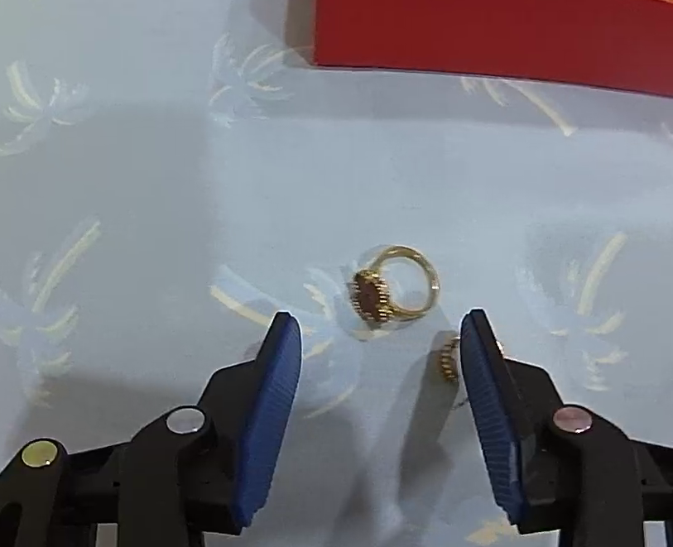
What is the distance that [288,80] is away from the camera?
0.17 meters

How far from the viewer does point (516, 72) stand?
0.17 m

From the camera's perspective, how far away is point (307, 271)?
0.14 metres

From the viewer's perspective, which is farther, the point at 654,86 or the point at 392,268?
the point at 654,86

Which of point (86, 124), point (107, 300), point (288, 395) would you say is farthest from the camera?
point (86, 124)

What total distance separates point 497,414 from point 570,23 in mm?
131

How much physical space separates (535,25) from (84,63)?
0.538 ft

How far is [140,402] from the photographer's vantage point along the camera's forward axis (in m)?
0.12

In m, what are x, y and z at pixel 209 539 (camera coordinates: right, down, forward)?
(-0.032, 0.067, 0.112)

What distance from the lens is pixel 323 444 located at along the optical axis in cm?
12.3

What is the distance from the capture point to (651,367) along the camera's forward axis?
134mm

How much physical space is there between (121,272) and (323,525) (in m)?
0.09

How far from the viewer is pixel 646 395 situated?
130mm

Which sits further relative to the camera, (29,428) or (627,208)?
(627,208)

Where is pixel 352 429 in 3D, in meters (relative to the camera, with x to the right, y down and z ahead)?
(0.003, 0.040, 0.125)

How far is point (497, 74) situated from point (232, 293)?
0.399 ft

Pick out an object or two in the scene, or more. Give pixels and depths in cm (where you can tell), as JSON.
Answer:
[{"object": "small gold hoop earring", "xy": [449, 357]}, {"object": "red tray", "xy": [545, 43], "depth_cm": 15.3}, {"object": "dark red stone", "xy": [369, 296], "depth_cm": 13.1}]

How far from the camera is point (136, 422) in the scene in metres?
0.12
